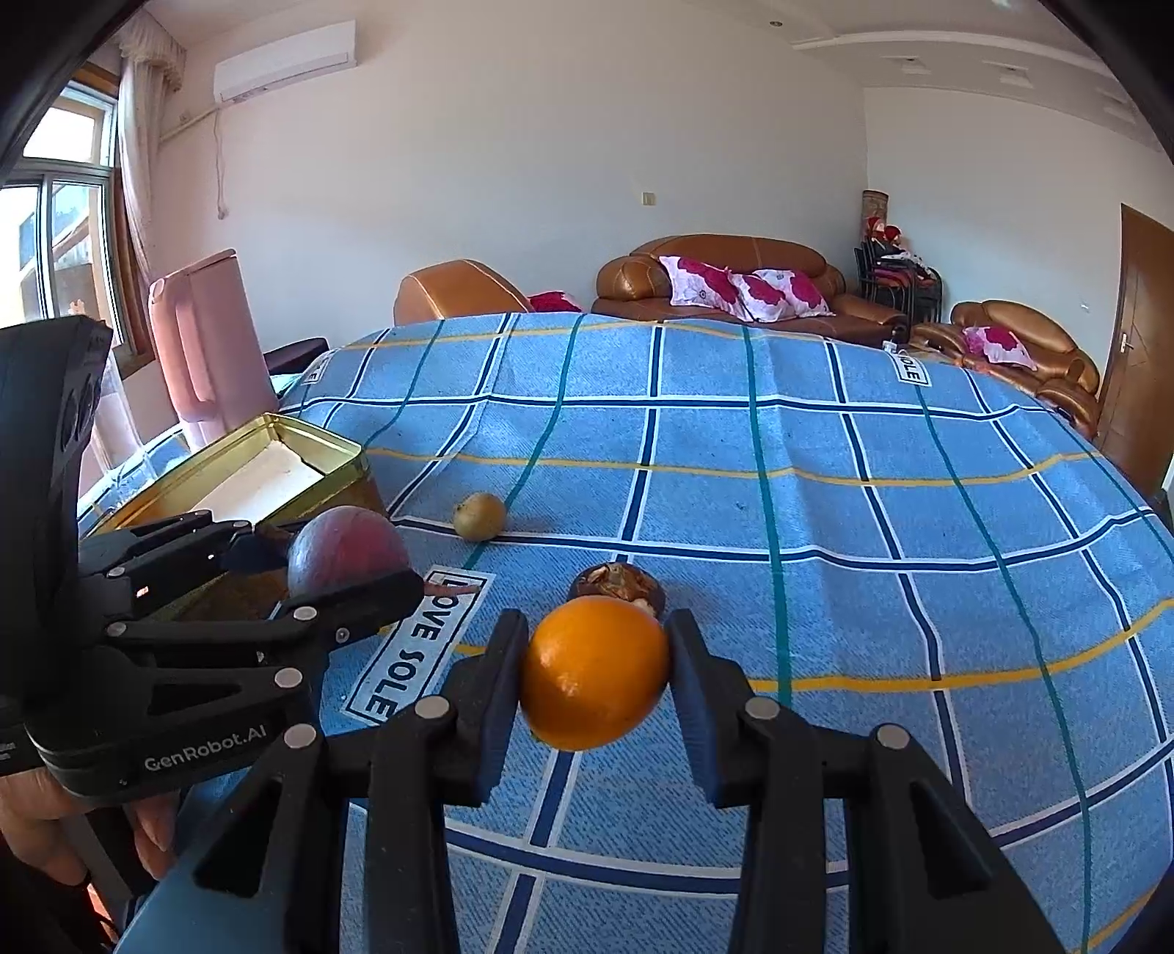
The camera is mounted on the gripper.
Q1. If the true camera distance of the orange at <596, 657> were mistakenly recorded as the distance of the kiwi, would the recorded value for the kiwi be too high or too low?
(1) too high
(2) too low
A1. 2

Q2. If the only one of the kiwi and the orange at <596, 657> left unmoved is the one nearest the lens, is the orange at <596, 657> left unmoved?
(1) no
(2) yes
A2. 2

